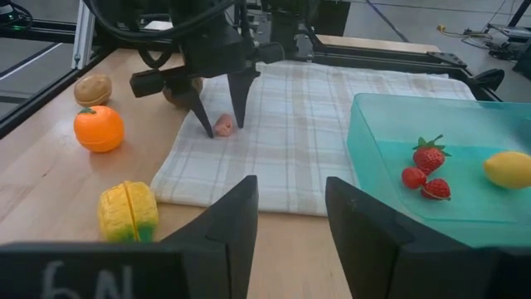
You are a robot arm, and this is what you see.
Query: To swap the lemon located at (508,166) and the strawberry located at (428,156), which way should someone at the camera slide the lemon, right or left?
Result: left
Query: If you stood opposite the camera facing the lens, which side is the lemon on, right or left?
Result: left
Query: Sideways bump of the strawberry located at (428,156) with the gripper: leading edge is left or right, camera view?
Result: right
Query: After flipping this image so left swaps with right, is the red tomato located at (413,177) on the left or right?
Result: left
